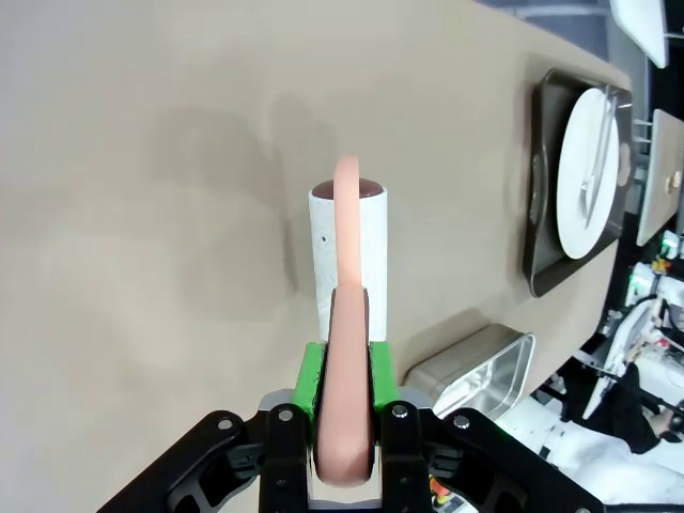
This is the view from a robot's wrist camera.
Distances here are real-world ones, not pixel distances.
pixel x=81, y=424 ↔ pixel x=165, y=447 distance	70 millimeters
pixel x=107, y=464 camera depth	233 millimeters
pixel x=157, y=296 camera range	229 millimeters
pixel x=311, y=425 / pixel x=157, y=296 distance	162 millimeters
3D dist pixel x=107, y=464 to pixel x=371, y=36	383 millimeters
